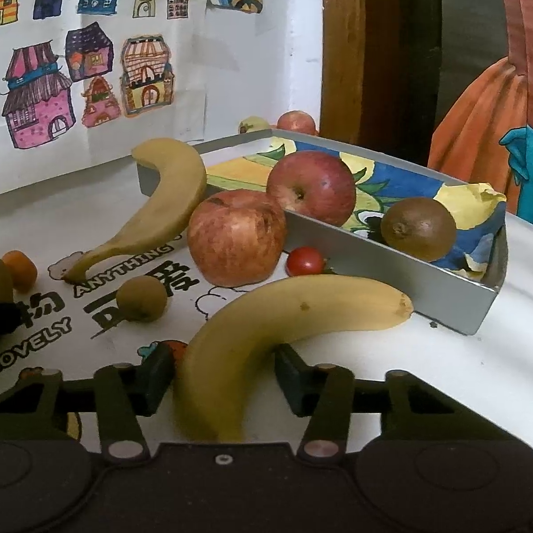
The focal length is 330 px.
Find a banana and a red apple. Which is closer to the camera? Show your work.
Banana: at (219, 365), depth: about 12.4 cm
Red apple: at (236, 230), depth: about 18.6 cm
Comparison: 12.4 < 18.6
Closer: banana
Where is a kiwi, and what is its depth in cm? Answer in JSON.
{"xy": [417, 226], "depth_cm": 20.5}
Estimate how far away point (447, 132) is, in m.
0.557
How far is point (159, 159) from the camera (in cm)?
27.3
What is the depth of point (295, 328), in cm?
15.8
